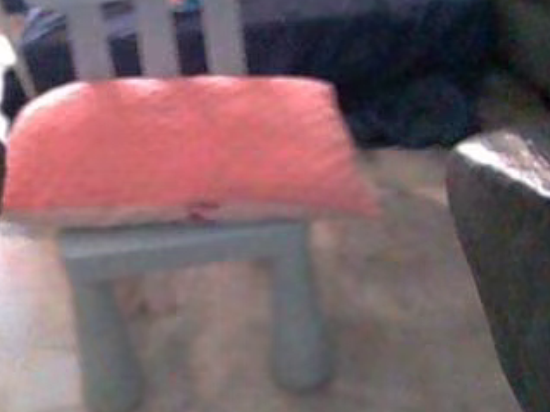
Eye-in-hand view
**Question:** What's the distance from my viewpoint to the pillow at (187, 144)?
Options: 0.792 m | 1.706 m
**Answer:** 0.792 m

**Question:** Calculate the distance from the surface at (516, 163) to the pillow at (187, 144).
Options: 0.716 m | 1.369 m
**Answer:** 0.716 m

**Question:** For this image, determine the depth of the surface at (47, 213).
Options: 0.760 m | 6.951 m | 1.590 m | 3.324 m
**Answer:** 0.760 m

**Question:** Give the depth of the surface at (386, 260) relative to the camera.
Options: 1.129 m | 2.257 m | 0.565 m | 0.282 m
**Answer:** 1.129 m

